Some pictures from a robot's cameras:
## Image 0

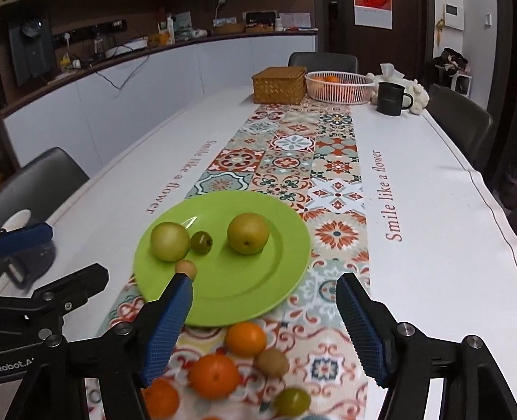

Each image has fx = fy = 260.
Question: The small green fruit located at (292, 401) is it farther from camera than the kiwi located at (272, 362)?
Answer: No

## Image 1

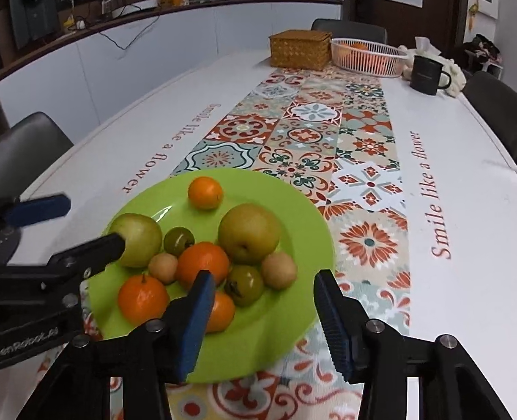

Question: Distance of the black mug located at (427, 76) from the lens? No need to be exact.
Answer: 511 mm

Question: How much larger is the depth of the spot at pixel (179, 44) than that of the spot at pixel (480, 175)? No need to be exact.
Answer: 949 mm

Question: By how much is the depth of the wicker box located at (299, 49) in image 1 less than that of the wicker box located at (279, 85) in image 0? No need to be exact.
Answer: 151 mm

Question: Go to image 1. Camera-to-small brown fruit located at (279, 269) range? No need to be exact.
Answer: 184 mm

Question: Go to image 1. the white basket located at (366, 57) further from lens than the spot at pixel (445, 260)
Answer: Yes

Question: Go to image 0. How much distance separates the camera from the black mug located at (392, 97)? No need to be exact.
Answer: 669 mm

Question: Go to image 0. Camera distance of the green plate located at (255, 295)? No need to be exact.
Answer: 258 mm

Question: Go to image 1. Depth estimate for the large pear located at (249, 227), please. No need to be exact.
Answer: 193 mm

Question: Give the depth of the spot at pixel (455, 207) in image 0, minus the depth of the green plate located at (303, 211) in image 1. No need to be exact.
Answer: 115 mm

